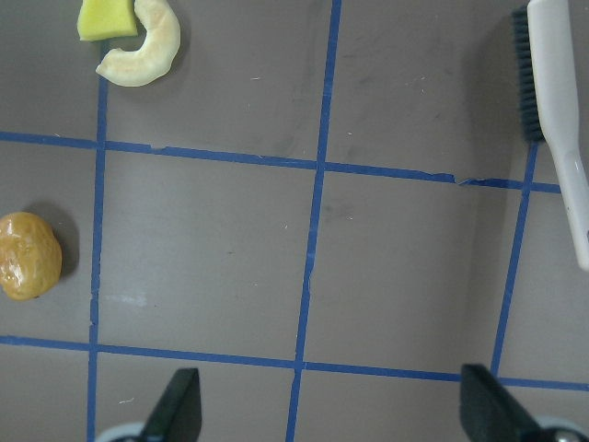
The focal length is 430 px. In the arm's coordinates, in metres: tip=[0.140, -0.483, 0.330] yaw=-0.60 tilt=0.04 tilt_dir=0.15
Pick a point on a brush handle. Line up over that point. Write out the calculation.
Brush handle: at (548, 20)
Going straight down, the gripper lands at: (301, 249)
Gap right in the picture ≈ 0.245 m
Gap up in the picture ≈ 0.228 m
Picture right, in the arm's axes = (cos(yaw), sin(yaw)) = (cos(-0.60), sin(-0.60)) = (0.825, -0.565)
Picture up, in the arm's axes = (-sin(yaw), cos(yaw)) = (0.565, 0.825)
Move = gap right × picture right + gap up × picture up = 0.245 × (0.825, -0.565) + 0.228 × (0.565, 0.825) = (0.331, 0.050) m
Target = tip + move = (0.140, -0.483) + (0.331, 0.050) = (0.471, -0.433) m
Distance to move = √(0.331² + 0.050²) = 0.335 m
Already lined up (within 0.02 m)? 0.335 ≥ 0.02, so no
